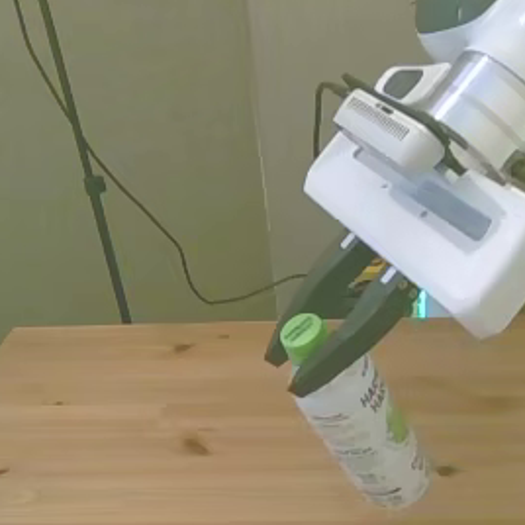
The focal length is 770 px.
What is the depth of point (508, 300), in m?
0.424
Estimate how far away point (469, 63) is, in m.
0.451
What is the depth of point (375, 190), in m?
0.499
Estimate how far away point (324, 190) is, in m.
0.531
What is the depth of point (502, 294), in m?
0.419
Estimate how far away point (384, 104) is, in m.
0.506
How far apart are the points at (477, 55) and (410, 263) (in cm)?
12.8
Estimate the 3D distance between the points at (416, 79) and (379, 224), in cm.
9.9
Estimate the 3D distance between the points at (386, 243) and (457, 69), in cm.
11.1
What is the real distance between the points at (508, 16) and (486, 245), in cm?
14.4
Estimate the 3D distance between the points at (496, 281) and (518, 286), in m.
0.018
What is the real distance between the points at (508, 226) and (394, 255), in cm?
7.6
